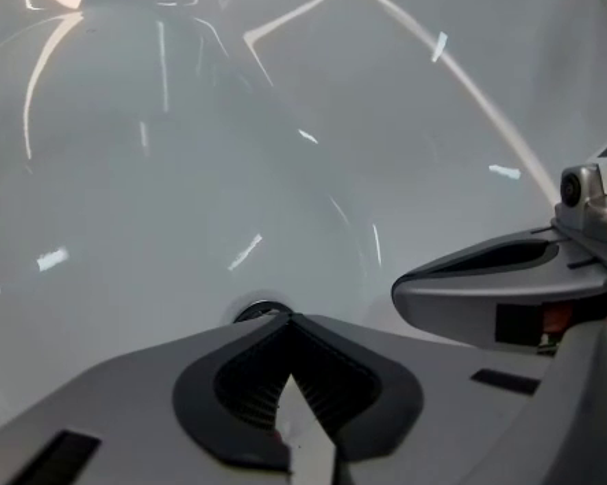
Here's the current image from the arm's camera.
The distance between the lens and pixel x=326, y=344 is 3.2in.
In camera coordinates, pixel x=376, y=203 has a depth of 9.4in.
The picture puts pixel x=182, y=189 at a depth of 6.2in.
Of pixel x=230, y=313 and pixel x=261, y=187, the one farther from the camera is pixel x=261, y=187.
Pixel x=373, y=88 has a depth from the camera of 7.5in.
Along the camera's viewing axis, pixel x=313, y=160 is 9.6in out.
